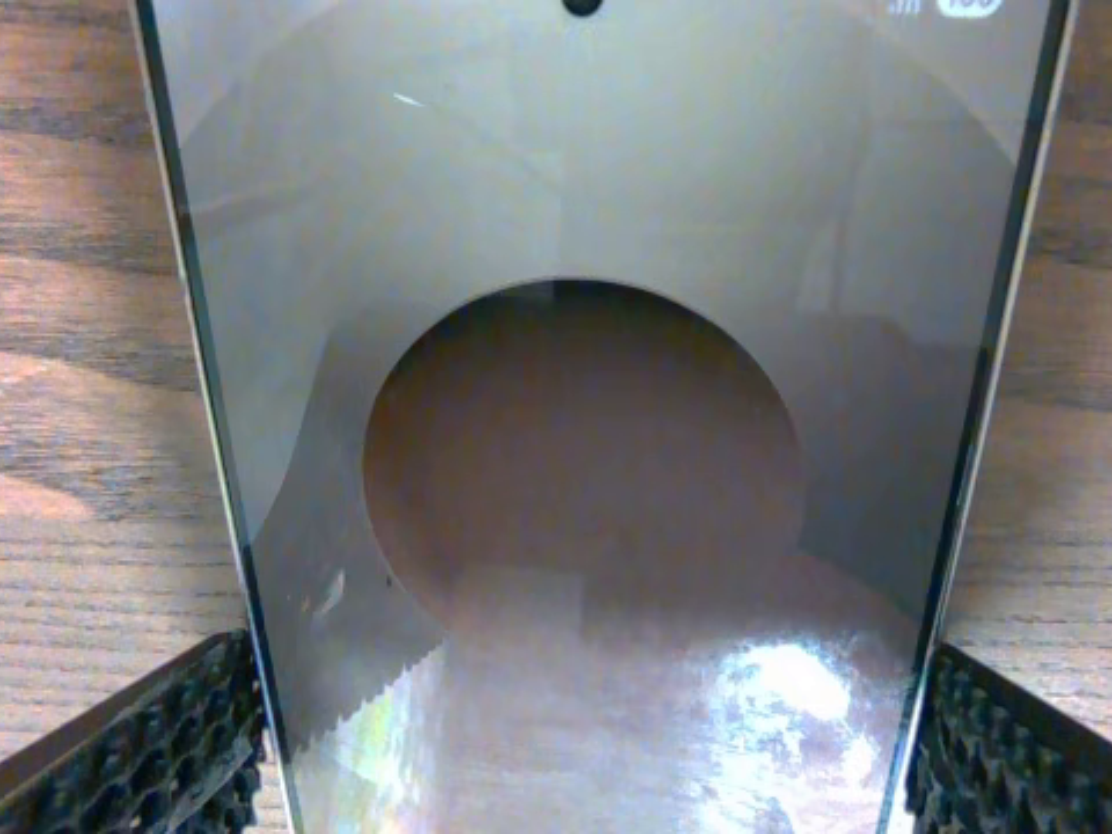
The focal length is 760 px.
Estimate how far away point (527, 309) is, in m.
0.076
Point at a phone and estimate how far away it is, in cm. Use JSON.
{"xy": [601, 239], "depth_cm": 7.3}
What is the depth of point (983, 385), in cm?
7.9
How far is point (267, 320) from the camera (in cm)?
7.8
